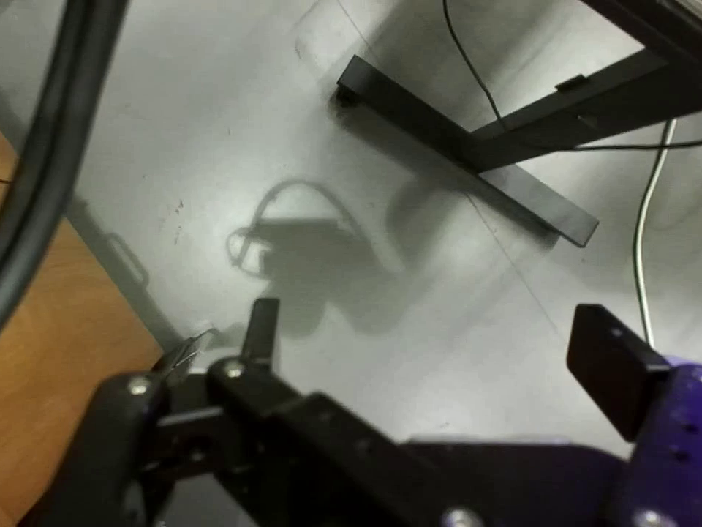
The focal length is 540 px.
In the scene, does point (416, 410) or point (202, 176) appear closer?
point (202, 176)

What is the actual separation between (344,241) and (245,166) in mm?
257

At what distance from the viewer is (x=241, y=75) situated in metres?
1.087

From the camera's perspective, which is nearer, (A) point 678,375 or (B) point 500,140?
(A) point 678,375

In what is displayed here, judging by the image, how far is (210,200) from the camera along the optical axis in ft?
3.567

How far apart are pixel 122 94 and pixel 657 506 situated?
3.817 feet

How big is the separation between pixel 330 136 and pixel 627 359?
1029mm

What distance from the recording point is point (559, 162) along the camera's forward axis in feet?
3.899

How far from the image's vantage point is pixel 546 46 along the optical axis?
45.86 inches

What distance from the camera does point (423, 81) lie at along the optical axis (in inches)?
44.73

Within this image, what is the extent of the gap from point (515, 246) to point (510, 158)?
0.323 meters

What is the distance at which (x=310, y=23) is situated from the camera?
1.101 metres

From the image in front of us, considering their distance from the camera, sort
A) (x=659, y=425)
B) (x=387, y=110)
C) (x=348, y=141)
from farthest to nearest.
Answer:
(x=348, y=141) > (x=387, y=110) > (x=659, y=425)

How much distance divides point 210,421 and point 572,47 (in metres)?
1.275

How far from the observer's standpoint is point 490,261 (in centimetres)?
117.6

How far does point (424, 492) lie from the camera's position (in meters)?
0.073

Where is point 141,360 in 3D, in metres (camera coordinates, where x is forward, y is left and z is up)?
(0.836, 0.332, -0.153)

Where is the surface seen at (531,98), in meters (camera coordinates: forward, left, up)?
(1.168, -0.387, 0.354)

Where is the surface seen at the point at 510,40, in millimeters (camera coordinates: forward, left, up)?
(1155, -337, 474)

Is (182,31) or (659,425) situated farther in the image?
(182,31)

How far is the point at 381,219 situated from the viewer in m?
1.138

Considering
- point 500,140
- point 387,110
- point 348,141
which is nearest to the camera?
point 500,140

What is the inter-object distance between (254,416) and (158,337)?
3.477 ft
